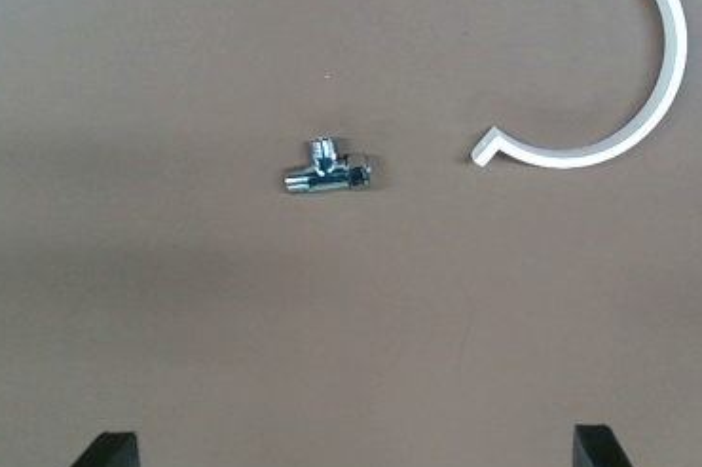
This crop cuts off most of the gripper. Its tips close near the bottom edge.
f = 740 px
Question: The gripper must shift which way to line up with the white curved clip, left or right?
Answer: right

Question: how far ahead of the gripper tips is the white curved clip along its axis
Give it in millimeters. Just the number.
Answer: 345

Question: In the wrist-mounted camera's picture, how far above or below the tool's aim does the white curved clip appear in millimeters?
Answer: up 57

